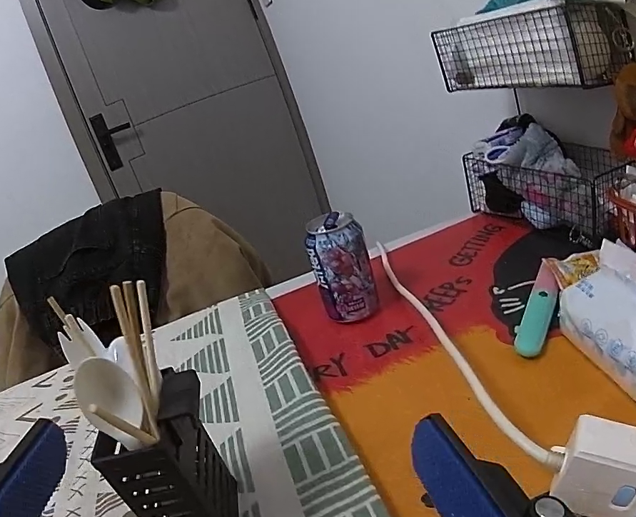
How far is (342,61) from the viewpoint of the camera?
1222 millimetres

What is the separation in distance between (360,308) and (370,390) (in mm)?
116

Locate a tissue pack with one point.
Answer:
(629, 331)

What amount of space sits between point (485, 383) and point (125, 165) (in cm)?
160.6

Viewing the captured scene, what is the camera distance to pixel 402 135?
1118mm

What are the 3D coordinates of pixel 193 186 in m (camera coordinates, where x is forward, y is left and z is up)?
(1.727, 0.499, 0.301)

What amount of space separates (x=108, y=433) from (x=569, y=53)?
1.757ft

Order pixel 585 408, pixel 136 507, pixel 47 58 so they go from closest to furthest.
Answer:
1. pixel 136 507
2. pixel 585 408
3. pixel 47 58

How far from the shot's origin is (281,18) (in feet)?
4.803

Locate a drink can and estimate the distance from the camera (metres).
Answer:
[343, 267], 0.460 metres

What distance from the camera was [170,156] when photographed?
1.655 meters

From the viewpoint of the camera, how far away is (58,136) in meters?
1.454

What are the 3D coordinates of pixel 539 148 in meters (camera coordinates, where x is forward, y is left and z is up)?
(0.519, -0.300, 0.148)

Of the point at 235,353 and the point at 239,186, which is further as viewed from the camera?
the point at 239,186

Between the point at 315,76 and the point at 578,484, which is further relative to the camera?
the point at 315,76

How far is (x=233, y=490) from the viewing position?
0.942 feet

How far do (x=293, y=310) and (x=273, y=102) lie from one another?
1.396 metres

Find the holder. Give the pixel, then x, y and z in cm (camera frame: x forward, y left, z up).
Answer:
[176, 488], at (21.3, 7.6, -12.9)

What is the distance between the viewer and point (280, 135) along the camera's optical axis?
1.799 m

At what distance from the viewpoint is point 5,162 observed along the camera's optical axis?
1.391 meters
